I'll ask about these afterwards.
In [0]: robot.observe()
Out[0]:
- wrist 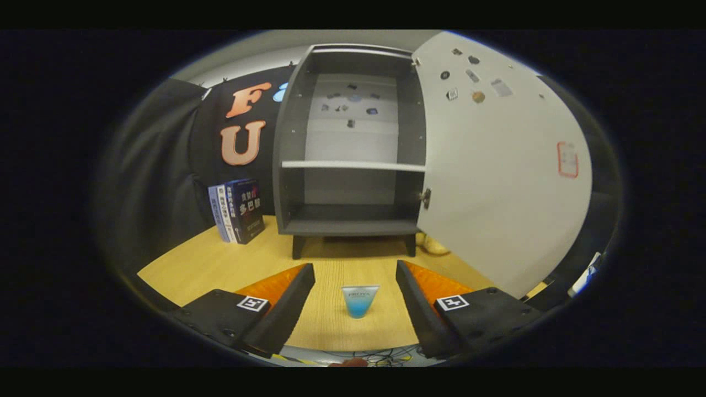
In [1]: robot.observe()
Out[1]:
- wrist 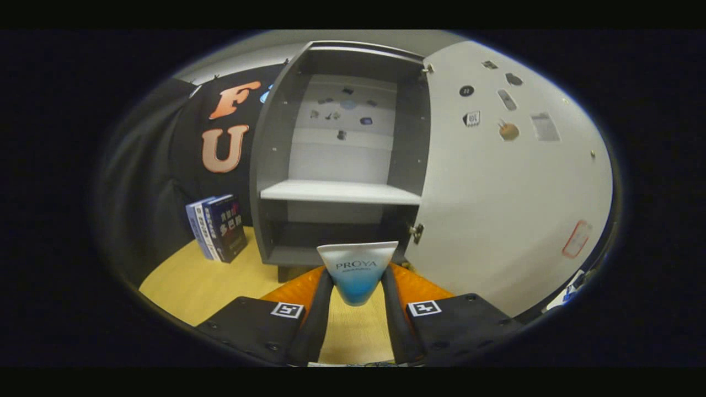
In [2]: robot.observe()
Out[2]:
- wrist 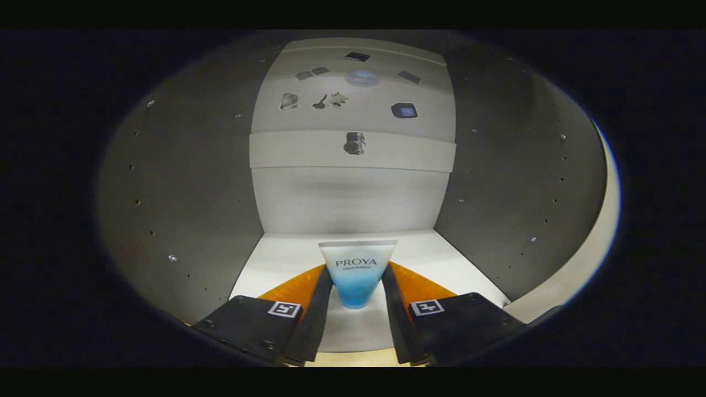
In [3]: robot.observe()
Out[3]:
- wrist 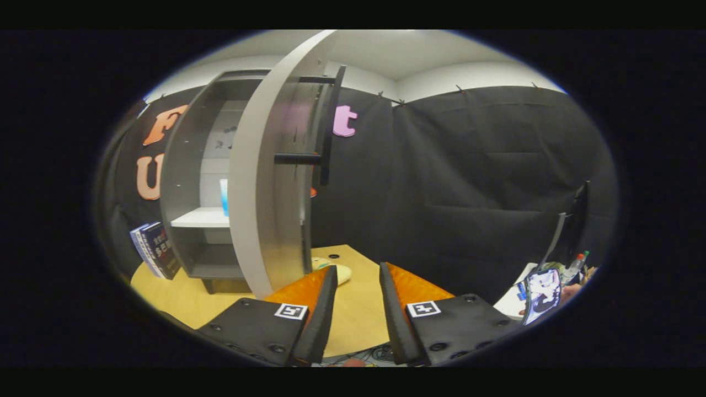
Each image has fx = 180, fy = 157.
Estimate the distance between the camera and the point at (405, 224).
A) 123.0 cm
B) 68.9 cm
A) 123.0 cm
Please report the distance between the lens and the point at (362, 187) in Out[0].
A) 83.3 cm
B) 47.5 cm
A) 83.3 cm
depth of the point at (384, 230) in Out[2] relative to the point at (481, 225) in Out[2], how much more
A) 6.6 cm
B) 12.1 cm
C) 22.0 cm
B) 12.1 cm
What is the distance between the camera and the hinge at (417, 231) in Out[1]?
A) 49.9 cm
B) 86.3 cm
A) 49.9 cm
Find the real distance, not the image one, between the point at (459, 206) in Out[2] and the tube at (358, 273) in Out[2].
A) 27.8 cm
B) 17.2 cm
A) 27.8 cm
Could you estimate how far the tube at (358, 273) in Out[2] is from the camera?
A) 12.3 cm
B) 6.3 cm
A) 12.3 cm
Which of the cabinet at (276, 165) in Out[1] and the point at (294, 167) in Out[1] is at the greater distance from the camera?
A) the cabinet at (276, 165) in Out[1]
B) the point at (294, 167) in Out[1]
B) the point at (294, 167) in Out[1]
